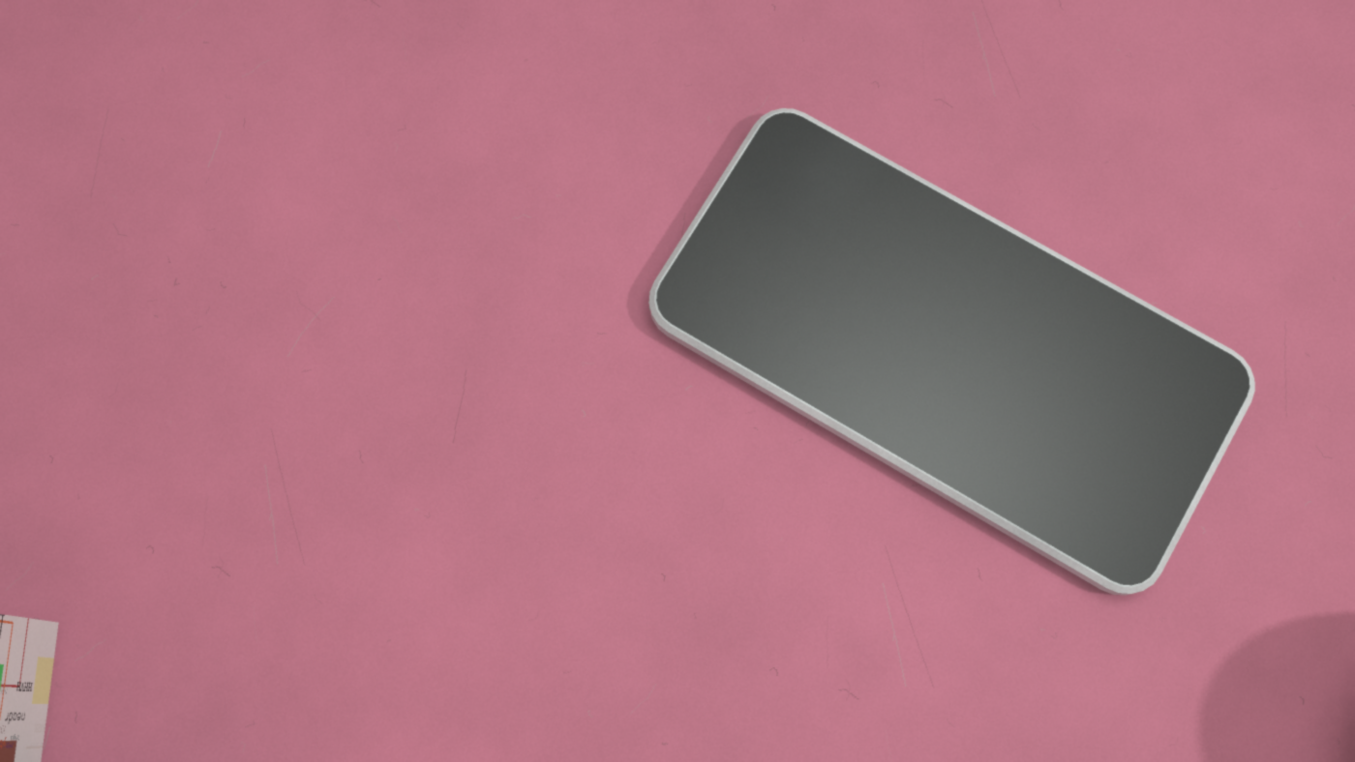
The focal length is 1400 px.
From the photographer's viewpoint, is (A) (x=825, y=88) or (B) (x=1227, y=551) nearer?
(B) (x=1227, y=551)

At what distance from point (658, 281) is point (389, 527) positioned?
9.8cm

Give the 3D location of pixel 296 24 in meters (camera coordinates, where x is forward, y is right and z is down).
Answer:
(0.409, -0.111, -0.104)

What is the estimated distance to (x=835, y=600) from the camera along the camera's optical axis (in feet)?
1.213

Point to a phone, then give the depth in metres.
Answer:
(954, 350), 0.377 metres

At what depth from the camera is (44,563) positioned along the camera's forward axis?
37.3 cm

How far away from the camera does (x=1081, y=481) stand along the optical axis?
0.368m

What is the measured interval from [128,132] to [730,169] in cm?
17.3

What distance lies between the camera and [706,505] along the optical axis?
37.6 cm

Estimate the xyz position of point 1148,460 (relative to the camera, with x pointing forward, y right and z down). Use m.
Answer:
(0.370, 0.124, 0.021)

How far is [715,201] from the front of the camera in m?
0.387

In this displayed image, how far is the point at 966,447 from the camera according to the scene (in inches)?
14.59

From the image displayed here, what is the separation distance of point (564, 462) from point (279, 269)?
98 mm

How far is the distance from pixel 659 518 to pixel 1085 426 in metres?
0.116

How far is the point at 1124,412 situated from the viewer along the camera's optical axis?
373 millimetres

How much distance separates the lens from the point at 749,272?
38.2 cm
